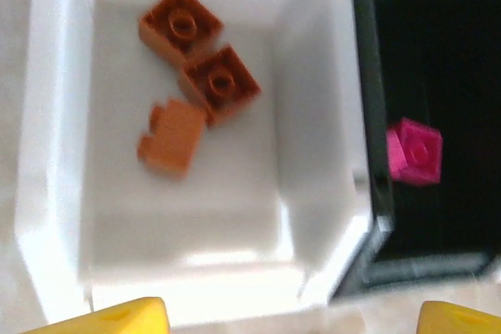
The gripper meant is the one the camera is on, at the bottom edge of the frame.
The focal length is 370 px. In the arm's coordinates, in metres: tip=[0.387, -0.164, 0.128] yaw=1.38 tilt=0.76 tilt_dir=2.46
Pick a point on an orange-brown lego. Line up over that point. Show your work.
Orange-brown lego: at (180, 29)
Going straight down, the gripper lands at: (225, 293)
Gap right in the picture ≈ -0.025 m
Gap up in the picture ≈ 0.134 m
Picture right, in the arm's axes = (cos(yaw), sin(yaw)) = (cos(1.38), sin(1.38)) = (0.190, 0.982)
Picture up, in the arm's axes = (-sin(yaw), cos(yaw)) = (-0.982, 0.190)
Move = gap right · picture right + gap up · picture up = -0.025 · (0.190, 0.982) + 0.134 · (-0.982, 0.190) = (-0.136, 0.001) m
Goal = tip + move = (0.387, -0.164) + (-0.136, 0.001) = (0.251, -0.163) m
Distance to move = √((-0.136)² + 0.001²) = 0.136 m
Lined up to begin with (within 0.02 m)? 0.136 ≥ 0.02, so no
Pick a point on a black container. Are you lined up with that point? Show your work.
Black container: at (443, 30)
Going straight down, the gripper lands at: (225, 293)
Gap right in the picture ≈ 0.140 m
Gap up in the picture ≈ 0.166 m
Picture right, in the arm's axes = (cos(yaw), sin(yaw)) = (cos(1.38), sin(1.38)) = (0.190, 0.982)
Picture up, in the arm's axes = (-sin(yaw), cos(yaw)) = (-0.982, 0.190)
Move = gap right · picture right + gap up · picture up = 0.140 · (0.190, 0.982) + 0.166 · (-0.982, 0.190) = (-0.136, 0.169) m
Goal = tip + move = (0.387, -0.164) + (-0.136, 0.169) = (0.251, 0.005) m
Distance to move = √((-0.136)² + 0.169²) = 0.217 m
Lined up (within 0.02 m)? 0.217 ≥ 0.02, so no
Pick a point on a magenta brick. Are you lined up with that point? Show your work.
Magenta brick: at (414, 158)
Going straight down, the gripper lands at: (225, 293)
Gap right in the picture ≈ 0.122 m
Gap up in the picture ≈ 0.077 m
Picture right, in the arm's axes = (cos(yaw), sin(yaw)) = (cos(1.38), sin(1.38)) = (0.190, 0.982)
Picture up, in the arm's axes = (-sin(yaw), cos(yaw)) = (-0.982, 0.190)
Move = gap right · picture right + gap up · picture up = 0.122 · (0.190, 0.982) + 0.077 · (-0.982, 0.190) = (-0.052, 0.134) m
Goal = tip + move = (0.387, -0.164) + (-0.052, 0.134) = (0.335, -0.030) m
Distance to move = √((-0.052)² + 0.134²) = 0.144 m
Lined up (within 0.02 m)? 0.144 ≥ 0.02, so no
